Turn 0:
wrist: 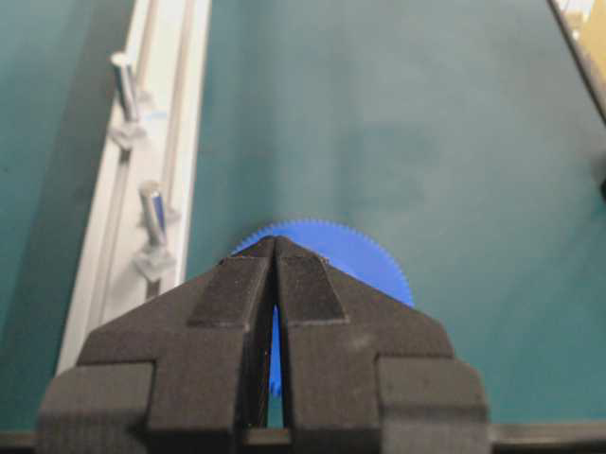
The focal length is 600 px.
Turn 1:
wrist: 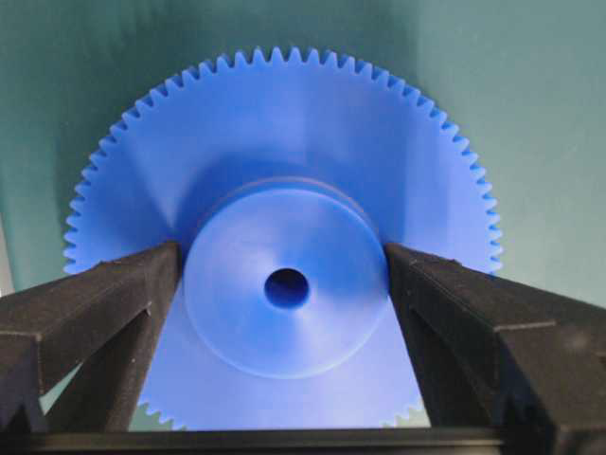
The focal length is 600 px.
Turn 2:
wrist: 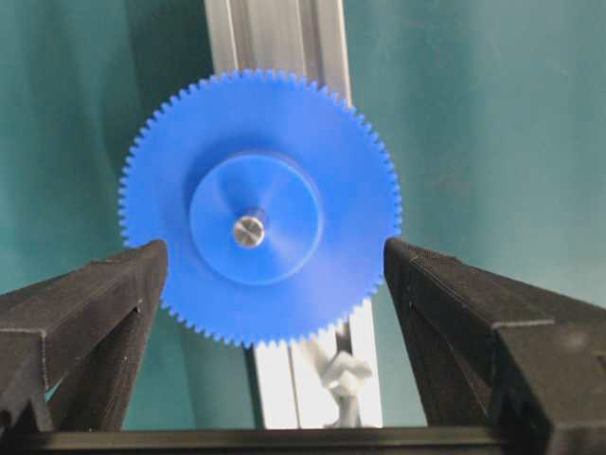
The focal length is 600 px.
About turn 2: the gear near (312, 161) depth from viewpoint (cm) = 25.0
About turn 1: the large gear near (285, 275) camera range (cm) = 17.0
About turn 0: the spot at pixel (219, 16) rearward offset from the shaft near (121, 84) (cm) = 16.0
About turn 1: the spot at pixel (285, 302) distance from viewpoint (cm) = 16.4
